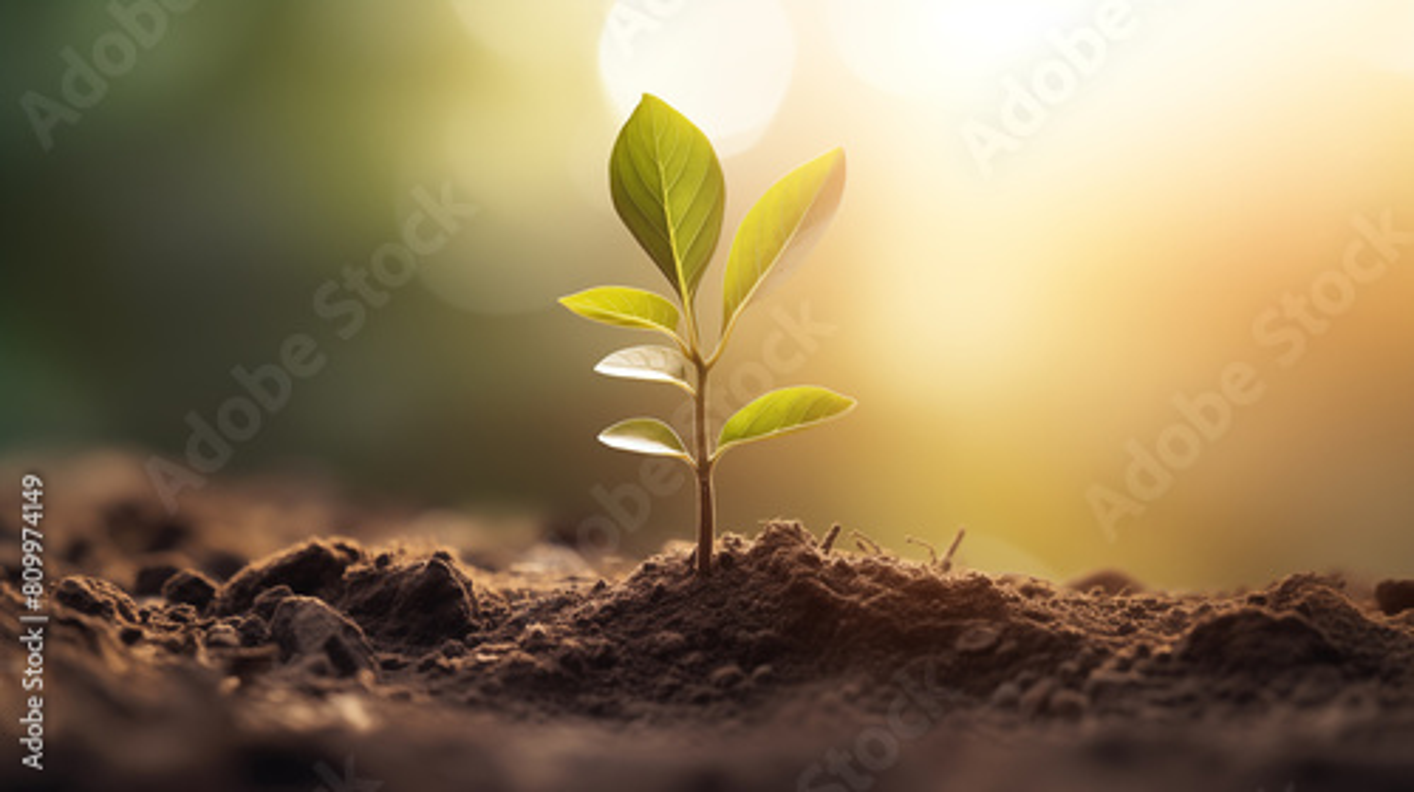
The length of the plant stem located at (702,470) is about 5.5 cm.
In the real world, the longest dimension of the green leaf located at (668,190) is about 5.1 cm.
A gripper closing on the green leaf located at (668,190) needs an opening of about 2.7 cm.
Based on the photo, the length of the small sprout located at (685,247) is estimated at 11.1 cm.
The real-world width of the plant stem located at (702,470) is close to 0.4 cm.
